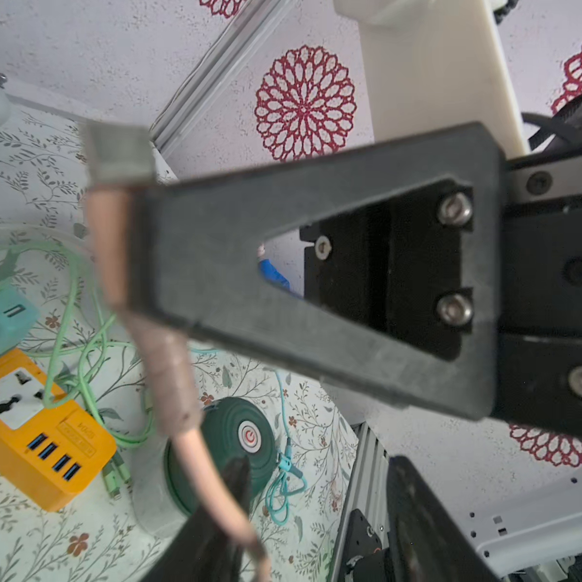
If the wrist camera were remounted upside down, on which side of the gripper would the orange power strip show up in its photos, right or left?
right
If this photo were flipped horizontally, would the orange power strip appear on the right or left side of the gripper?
right
